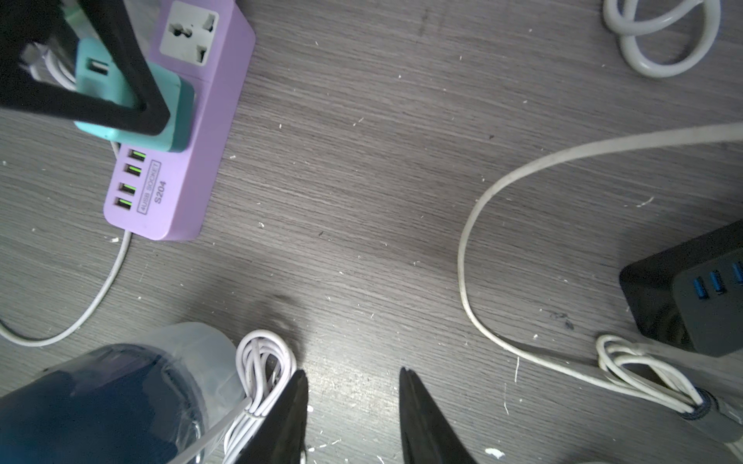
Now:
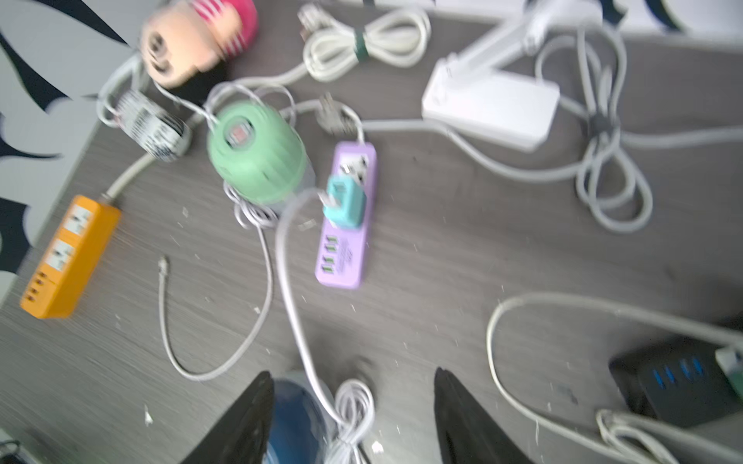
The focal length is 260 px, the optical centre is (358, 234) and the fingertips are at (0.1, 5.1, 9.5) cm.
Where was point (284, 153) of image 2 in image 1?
out of view
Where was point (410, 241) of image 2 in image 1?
[347, 116]
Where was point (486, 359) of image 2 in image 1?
[456, 282]
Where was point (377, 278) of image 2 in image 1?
[296, 177]
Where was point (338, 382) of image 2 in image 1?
[243, 333]
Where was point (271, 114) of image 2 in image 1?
out of view
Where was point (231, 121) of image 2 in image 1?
out of view
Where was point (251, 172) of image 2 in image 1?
out of view
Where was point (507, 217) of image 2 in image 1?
[495, 65]
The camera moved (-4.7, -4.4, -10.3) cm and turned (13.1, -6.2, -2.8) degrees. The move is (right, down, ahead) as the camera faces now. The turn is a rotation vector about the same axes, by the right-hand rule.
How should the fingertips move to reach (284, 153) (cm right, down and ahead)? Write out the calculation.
In image 1: out of view, so can't triangulate
Estimated depth ≈ 24.5 cm
Right of the camera ≈ -6.9 cm
Down from the camera ≈ -7.1 cm
From the fingertips = (right, down, depth) - fingertips = (-6.9, -7.1, 24.5) - (0.1, 5.1, 9.5) = (-7.0, -12.2, 15.0) cm
Between the fingers? no
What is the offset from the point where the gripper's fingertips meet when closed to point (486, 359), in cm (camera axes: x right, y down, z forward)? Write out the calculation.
In image 1: (456, 282)
Lens distortion: small
Corrected for the turn = (456, 282) rotated by (-13.1, 6.2, 2.8) degrees = (495, 358)
Shift in x = 495 - 486 = 9 px, too small to triangulate
Estimated depth ≈ 26.6 cm
Right of the camera ≈ 13.2 cm
Down from the camera ≈ 11.9 cm
From the fingertips = (right, down, depth) - fingertips = (13.2, 11.9, 26.6) - (0.1, 5.1, 9.5) = (13.1, 6.8, 17.1) cm
Between the fingers? no
